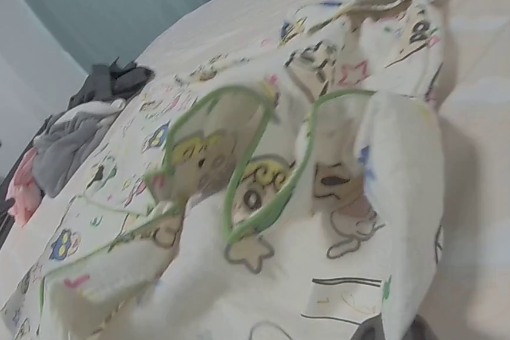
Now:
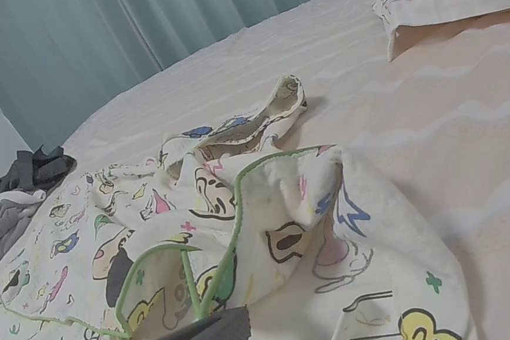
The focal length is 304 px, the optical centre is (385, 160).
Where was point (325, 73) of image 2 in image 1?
out of view
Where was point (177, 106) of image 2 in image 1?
[269, 6]
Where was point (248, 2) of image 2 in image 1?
out of view
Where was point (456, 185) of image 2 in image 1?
out of view
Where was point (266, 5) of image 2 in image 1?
out of view
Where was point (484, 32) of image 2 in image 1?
out of view
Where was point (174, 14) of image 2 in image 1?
out of view
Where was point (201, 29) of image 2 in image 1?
out of view
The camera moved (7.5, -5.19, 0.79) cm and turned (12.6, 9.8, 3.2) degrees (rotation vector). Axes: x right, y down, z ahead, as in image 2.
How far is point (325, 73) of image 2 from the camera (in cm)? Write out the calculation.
Match in image 1: out of view, so can't triangulate
Depth ≈ 32.8 cm
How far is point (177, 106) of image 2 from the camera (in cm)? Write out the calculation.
Match in image 1: (269, 6)
Lens distortion: too large to triangulate
Depth ≈ 47.9 cm
